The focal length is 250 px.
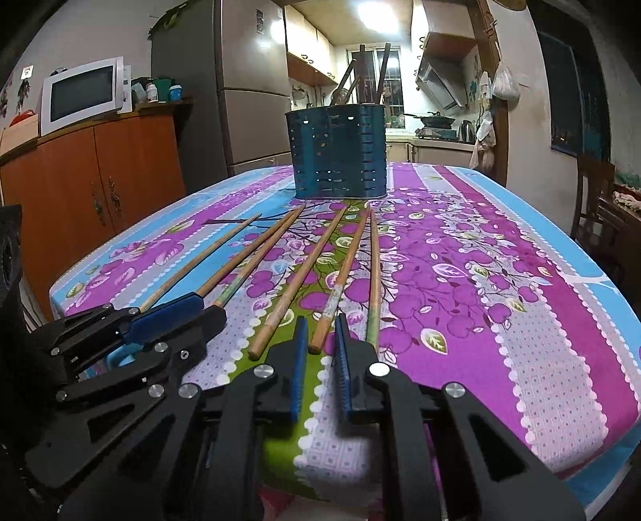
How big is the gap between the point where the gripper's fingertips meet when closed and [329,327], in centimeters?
0.7

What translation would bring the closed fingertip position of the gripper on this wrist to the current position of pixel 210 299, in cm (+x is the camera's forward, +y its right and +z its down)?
(3.8, -8.3, -1.1)

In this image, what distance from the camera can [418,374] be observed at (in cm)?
10.1

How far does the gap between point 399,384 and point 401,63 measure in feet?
13.214

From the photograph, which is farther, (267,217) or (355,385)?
(267,217)

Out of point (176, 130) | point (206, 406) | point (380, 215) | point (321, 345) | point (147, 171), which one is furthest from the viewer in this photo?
point (176, 130)

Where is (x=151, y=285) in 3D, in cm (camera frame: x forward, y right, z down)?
(19.1, -16.0, 2.0)

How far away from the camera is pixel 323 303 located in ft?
0.508

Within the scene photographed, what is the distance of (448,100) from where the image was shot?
1.818 m

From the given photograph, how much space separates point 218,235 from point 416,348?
9.93 inches

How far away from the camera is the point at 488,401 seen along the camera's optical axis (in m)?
0.078

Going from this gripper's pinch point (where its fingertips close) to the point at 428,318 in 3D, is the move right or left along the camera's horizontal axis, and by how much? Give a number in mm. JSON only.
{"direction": "right", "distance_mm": 61}

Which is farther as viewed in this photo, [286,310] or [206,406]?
[286,310]

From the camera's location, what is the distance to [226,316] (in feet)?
0.496

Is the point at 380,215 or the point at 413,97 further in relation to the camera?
the point at 413,97

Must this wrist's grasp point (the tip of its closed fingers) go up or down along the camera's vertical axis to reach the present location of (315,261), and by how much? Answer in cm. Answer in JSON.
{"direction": "up", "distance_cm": 3.9}

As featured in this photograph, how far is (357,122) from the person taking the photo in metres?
0.288

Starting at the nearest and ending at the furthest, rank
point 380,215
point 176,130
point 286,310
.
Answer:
point 286,310, point 380,215, point 176,130

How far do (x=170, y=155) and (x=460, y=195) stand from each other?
3.586 ft

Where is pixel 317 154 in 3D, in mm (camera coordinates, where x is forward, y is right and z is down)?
(331, -6, -159)

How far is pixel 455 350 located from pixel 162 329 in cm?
16.6

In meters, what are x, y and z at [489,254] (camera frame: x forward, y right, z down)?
(0.185, 0.152, -0.009)

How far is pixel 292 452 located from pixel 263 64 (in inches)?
55.31

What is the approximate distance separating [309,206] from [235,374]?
0.866 feet

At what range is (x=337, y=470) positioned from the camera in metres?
0.067

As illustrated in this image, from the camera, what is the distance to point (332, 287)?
16.9cm

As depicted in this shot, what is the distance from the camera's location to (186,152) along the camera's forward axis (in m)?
0.986
